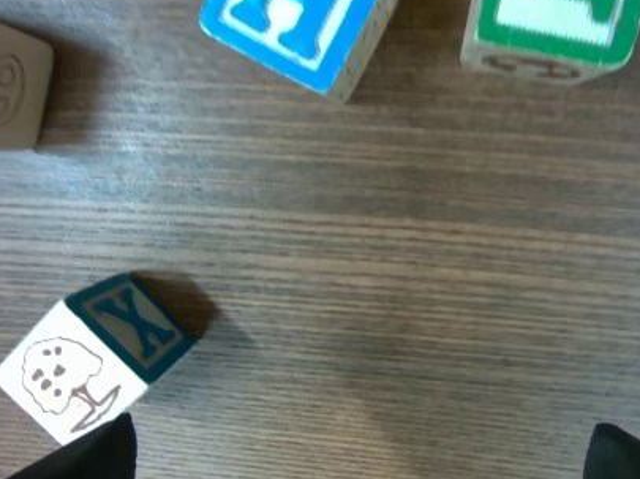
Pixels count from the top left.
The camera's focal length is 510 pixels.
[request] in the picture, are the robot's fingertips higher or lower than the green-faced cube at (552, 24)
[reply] The robot's fingertips are lower in the picture.
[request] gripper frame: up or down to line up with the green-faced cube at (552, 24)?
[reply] For pointing at the green-faced cube at (552, 24), the required vertical shift in the end effector's frame is up.
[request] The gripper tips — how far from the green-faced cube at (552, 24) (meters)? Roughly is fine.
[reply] The green-faced cube at (552, 24) sits 0.09 meters from the gripper's fingertips.
